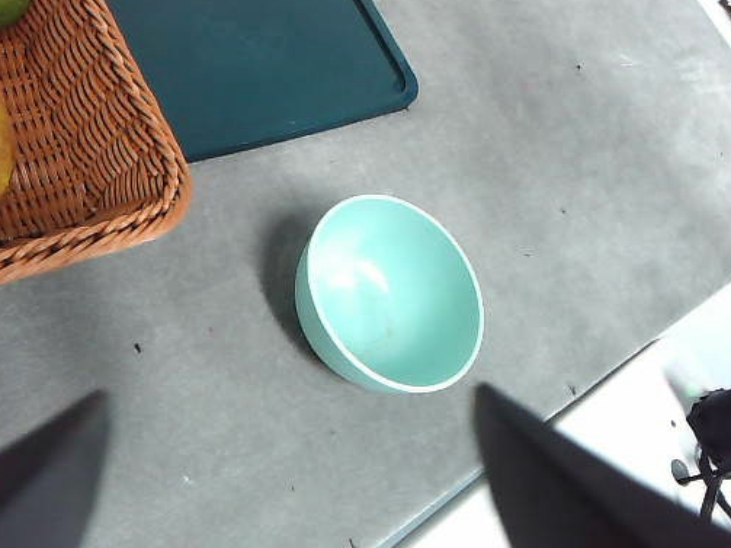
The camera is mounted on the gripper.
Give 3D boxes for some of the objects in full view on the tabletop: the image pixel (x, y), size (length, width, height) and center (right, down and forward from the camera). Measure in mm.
- mint green bowl: [387, 298]; [119, 117, 52]; [6, 18, 407] mm

